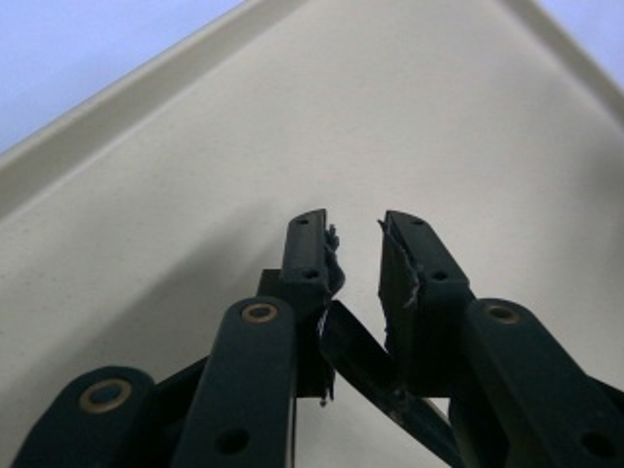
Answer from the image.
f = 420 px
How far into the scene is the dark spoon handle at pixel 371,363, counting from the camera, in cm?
8.3 cm

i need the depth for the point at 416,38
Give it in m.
0.195 m

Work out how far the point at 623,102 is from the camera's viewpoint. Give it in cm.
23.6 cm

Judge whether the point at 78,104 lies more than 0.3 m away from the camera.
Nope

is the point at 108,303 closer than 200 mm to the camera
Yep

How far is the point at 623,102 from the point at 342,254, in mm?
208 mm

